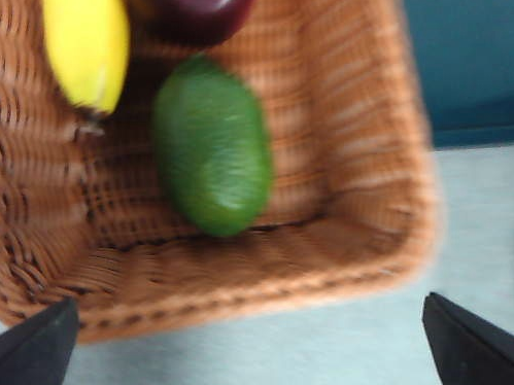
If the aim is to nudge the banana so it ends up further from the avocado, should the gripper contact the banana on its left or right side from the camera's perspective?
right

Measuring sideways from the wicker basket seen at (357, 238), which edge of the frame, left or right, could a ruler reach in the shortest distance?
right

If a sheet slid horizontally across the camera's lens and covered the banana before the avocado, which side did it come in from, right or left?
left

If the photo were mistakenly rotated 180 degrees and then flipped top-to-bottom, which side of centre would the wicker basket seen at (357, 238) be on, right or left?
left

